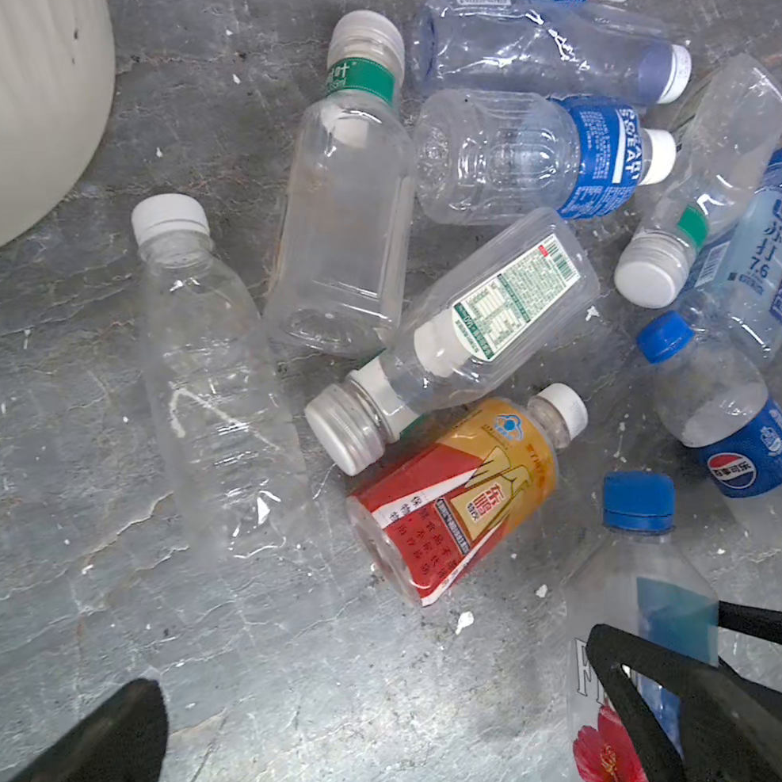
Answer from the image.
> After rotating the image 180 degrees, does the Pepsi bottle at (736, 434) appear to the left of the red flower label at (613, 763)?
Yes.
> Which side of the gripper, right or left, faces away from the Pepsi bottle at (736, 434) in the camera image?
Left.
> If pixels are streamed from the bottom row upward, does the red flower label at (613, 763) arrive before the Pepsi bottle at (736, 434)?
Yes.
